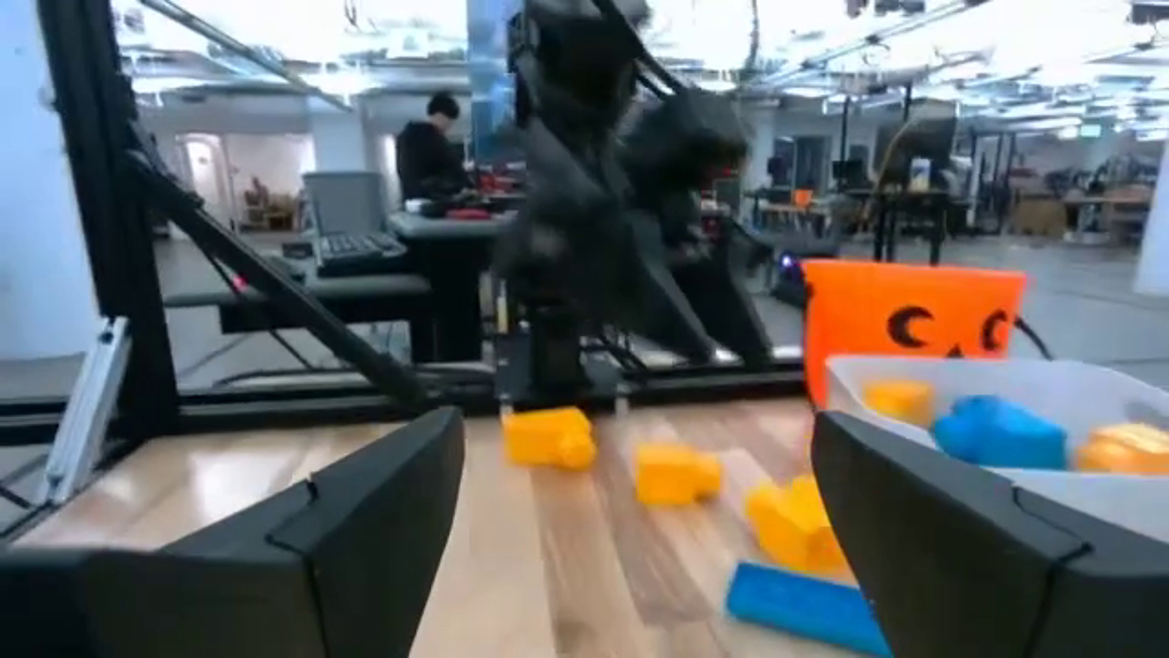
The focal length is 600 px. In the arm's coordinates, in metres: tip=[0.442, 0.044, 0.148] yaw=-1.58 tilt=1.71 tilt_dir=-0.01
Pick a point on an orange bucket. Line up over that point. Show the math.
Orange bucket: at (890, 309)
Spot straight below the gripper: below the image
Error right in the image: about 0.218 m
Error up in the image: about 0.345 m
Image right, in the arm's axes = (cos(yaw), sin(yaw)) = (cos(-1.58), sin(-1.58)) = (-0.009, -1.000)
Image up, in the arm's axes = (-sin(yaw), cos(yaw)) = (1.000, -0.009)
Move = error right * image right + error up * image up = 0.218 * (-0.009, -1.000) + 0.345 * (1.000, -0.009) = (0.343, -0.221) m
Goal = tip + move = (0.442, 0.044) + (0.343, -0.221) = (0.785, -0.177) m
Distance to move = sqrt(0.343^2 + (-0.221)^2) = 0.408 m
Lined up before the move (within 0.02 m)? 0.408 >= 0.02, so no
